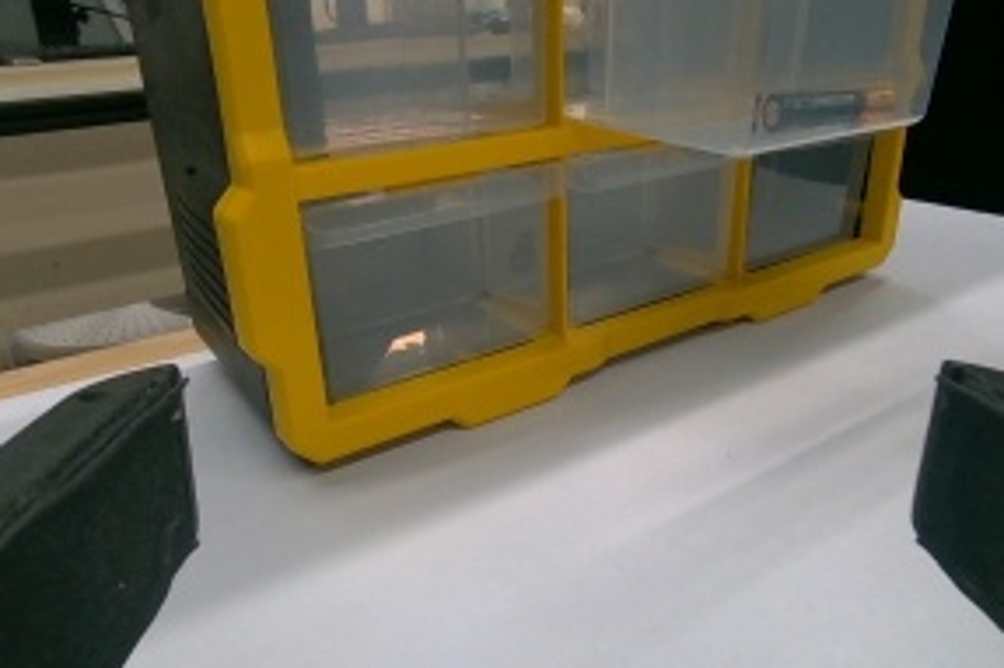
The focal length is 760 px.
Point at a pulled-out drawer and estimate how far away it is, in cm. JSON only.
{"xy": [760, 33], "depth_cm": 24.1}
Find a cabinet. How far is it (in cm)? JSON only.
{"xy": [428, 204], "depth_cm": 28.8}
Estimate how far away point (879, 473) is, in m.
0.29
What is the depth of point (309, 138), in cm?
26.5
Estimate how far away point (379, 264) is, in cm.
29.5
